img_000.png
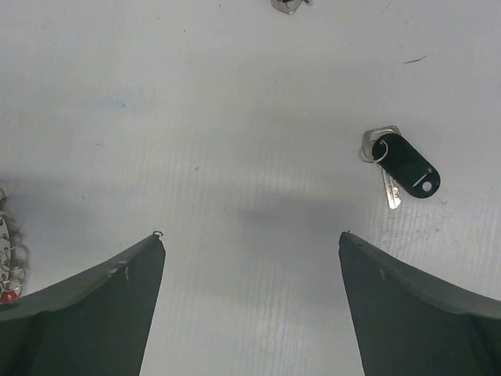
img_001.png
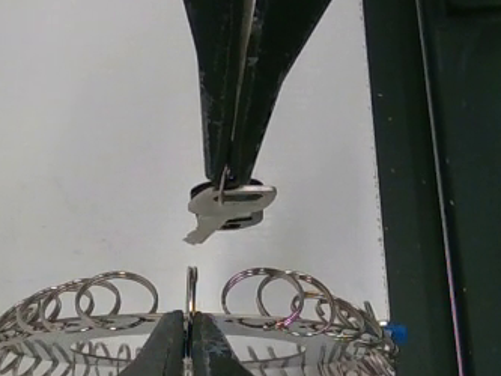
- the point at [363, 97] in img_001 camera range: 0.36 metres.
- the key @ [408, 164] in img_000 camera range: 0.21 metres.
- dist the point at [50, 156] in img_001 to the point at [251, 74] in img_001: 0.25 metres.
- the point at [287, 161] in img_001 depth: 0.35 metres.
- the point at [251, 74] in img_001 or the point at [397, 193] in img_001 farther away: The point at [397, 193] in img_001.
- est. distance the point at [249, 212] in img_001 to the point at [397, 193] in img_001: 0.19 metres.
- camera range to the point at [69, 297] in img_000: 0.08 metres.
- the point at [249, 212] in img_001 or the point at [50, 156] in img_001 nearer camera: The point at [249, 212] in img_001.
